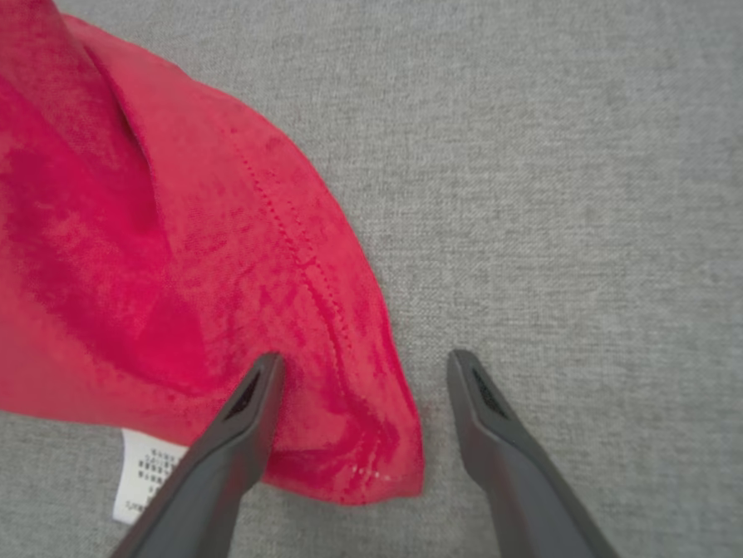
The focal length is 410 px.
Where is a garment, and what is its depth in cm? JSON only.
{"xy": [91, 241], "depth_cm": 11.6}
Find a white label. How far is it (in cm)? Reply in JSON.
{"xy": [150, 455], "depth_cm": 10.2}
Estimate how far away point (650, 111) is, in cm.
9.7
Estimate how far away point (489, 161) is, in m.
0.103
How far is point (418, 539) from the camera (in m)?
0.086
